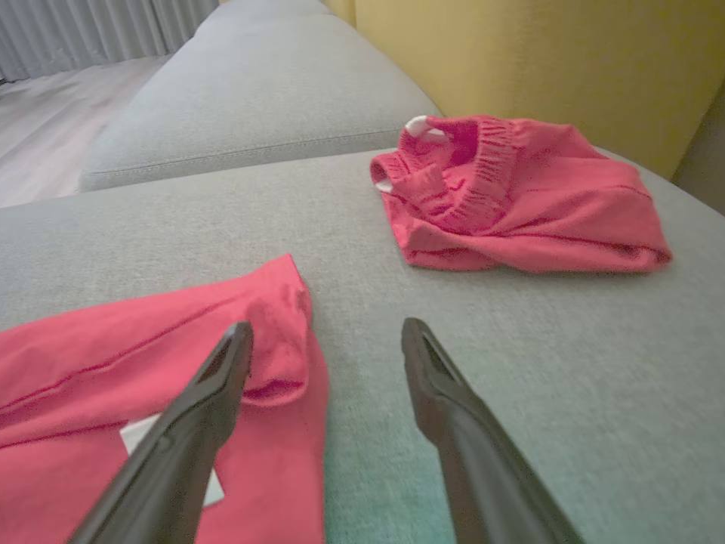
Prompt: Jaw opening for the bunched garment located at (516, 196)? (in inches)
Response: 3.1 in

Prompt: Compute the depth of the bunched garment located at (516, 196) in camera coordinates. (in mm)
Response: 207 mm

